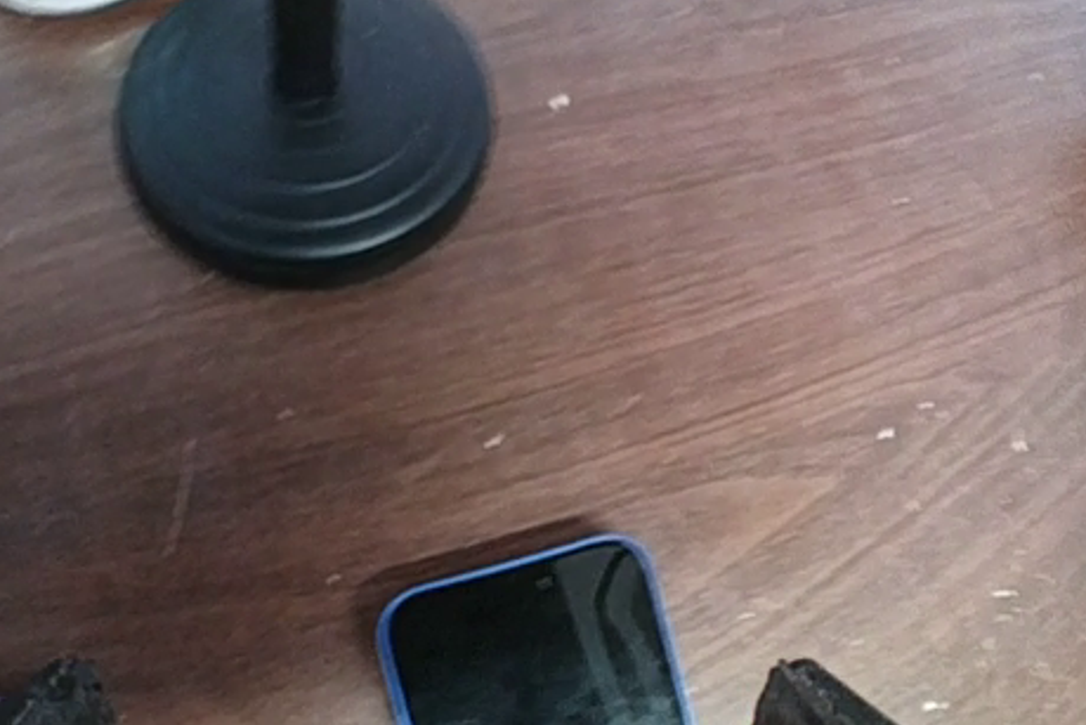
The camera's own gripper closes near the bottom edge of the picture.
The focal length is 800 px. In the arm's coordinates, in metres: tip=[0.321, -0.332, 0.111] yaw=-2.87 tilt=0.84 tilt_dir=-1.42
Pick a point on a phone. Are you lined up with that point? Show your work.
Phone: at (539, 704)
Going straight down, the gripper lands at: (383, 675)
Error right in the picture ≈ 0.038 m
Error up in the picture ≈ -0.009 m
Picture right, in the arm's axes = (cos(yaw), sin(yaw)) = (cos(-2.87), sin(-2.87)) = (-0.963, -0.268)
Picture up, in the arm's axes = (-sin(yaw), cos(yaw)) = (0.268, -0.963)
Move = error right * picture right + error up * picture up = 0.038 * (-0.963, -0.268) + (-0.009) * (0.268, -0.963) = (-0.039, -0.002) m
Goal = tip + move = (0.321, -0.332) + (-0.039, -0.002) = (0.282, -0.334) m
Length of the move = sqrt((-0.039)^2 + (-0.002)^2) = 0.039 m
Lined up (within 0.02 m)? 0.039 >= 0.02, so no
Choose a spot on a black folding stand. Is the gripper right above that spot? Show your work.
Black folding stand: at (303, 114)
Going straight down, the gripper lands at: (383, 675)
Error right in the picture ≈ -0.027 m
Error up in the picture ≈ 0.146 m
Picture right, in the arm's axes = (cos(yaw), sin(yaw)) = (cos(-2.87), sin(-2.87)) = (-0.963, -0.268)
Picture up, in the arm's axes = (-sin(yaw), cos(yaw)) = (0.268, -0.963)
Move = error right * picture right + error up * picture up = -0.027 * (-0.963, -0.268) + 0.146 * (0.268, -0.963) = (0.065, -0.133) m
Goal = tip + move = (0.321, -0.332) + (0.065, -0.133) = (0.386, -0.465) m
Length of the move = sqrt(0.065^2 + (-0.133)^2) = 0.148 m
Lined up (within 0.02 m)? 0.148 >= 0.02, so no
